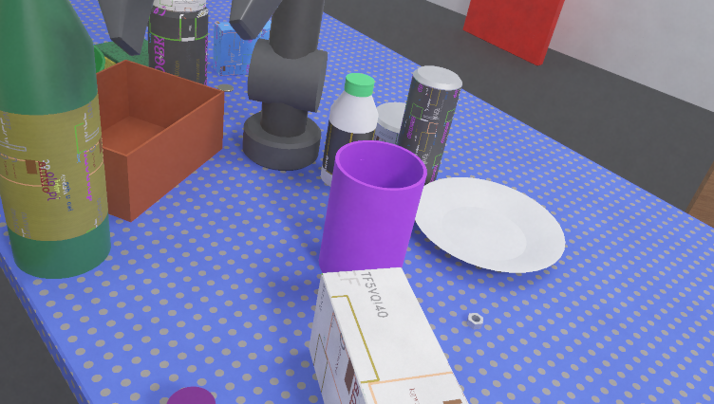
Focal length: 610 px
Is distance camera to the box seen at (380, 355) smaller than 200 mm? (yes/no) No.
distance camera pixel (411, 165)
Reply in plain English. By my estimate, pixel (411, 165) is 535 mm from the camera.
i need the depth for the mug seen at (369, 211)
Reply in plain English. The estimated depth of the mug seen at (369, 211) from the camera is 490 mm.
